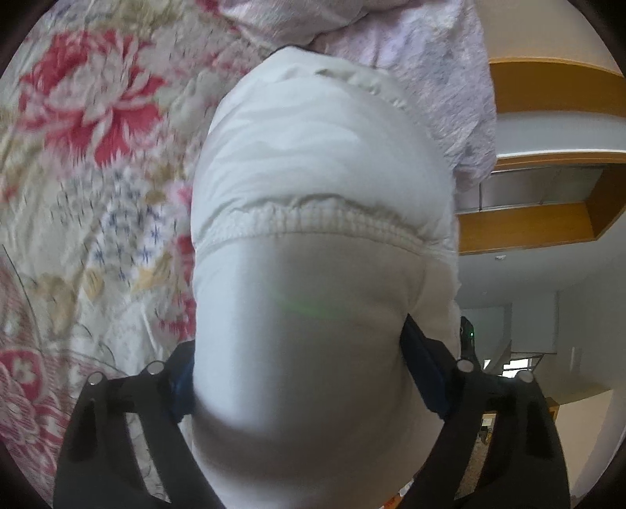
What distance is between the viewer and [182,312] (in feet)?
0.429

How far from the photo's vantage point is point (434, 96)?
28.3 centimetres

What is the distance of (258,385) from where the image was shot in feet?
0.228

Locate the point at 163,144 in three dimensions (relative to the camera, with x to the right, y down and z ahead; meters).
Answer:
(-0.097, -0.073, 0.122)

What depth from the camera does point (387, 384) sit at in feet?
0.294

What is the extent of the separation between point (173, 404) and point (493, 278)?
2539 mm

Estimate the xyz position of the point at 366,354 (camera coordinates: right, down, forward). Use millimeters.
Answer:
(21, 38, 85)

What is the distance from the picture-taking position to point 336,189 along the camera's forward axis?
88mm

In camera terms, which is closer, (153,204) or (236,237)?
(236,237)

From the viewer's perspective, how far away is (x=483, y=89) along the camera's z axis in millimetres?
272

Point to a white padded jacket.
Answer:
(321, 165)

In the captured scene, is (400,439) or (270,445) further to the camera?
(400,439)

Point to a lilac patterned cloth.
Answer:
[442,67]

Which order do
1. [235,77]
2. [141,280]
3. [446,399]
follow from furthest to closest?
[235,77] → [141,280] → [446,399]

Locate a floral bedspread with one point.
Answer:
(90, 165)

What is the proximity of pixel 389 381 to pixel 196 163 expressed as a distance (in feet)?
0.568

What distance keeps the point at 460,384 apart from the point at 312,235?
77mm

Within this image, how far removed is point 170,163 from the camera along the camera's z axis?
128 mm

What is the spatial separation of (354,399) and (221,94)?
22.6cm

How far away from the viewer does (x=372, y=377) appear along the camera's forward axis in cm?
8.5
